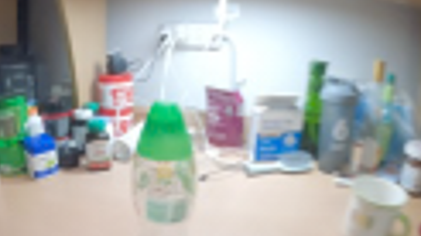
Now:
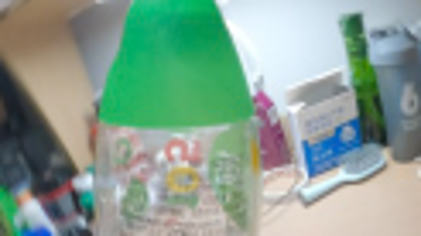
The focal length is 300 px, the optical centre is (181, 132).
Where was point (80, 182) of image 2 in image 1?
[79, 113]
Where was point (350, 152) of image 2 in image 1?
[288, 152]
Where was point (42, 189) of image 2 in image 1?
[46, 109]
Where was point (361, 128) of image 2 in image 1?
[301, 141]
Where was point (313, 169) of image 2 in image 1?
[259, 154]
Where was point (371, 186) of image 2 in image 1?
[297, 179]
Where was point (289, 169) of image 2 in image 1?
[240, 151]
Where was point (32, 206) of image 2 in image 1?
[35, 120]
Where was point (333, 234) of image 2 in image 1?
[263, 195]
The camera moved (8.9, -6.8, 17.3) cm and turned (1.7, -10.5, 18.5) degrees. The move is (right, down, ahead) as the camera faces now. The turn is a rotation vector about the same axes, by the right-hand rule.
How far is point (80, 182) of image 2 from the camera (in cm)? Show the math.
Same point in image 1: (79, 113)
Lens distortion: too large to triangulate
Depth by eye ≈ 58.7 cm
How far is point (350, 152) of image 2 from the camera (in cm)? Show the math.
Same point in image 1: (288, 152)
Lens distortion: too large to triangulate
Depth by eye ≈ 46.1 cm
